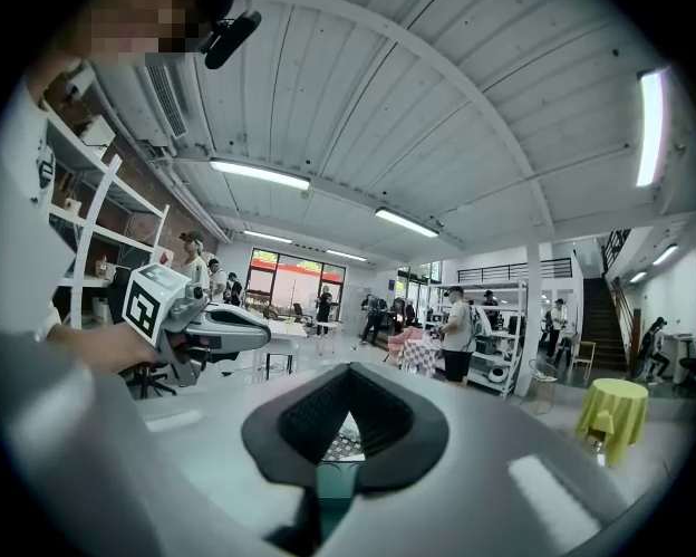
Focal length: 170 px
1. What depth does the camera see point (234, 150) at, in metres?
1.626
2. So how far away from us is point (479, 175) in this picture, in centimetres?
150.8
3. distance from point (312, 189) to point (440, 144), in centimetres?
161.7
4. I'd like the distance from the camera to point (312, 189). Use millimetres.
2109
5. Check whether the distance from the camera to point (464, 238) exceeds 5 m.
no
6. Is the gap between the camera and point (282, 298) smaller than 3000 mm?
no
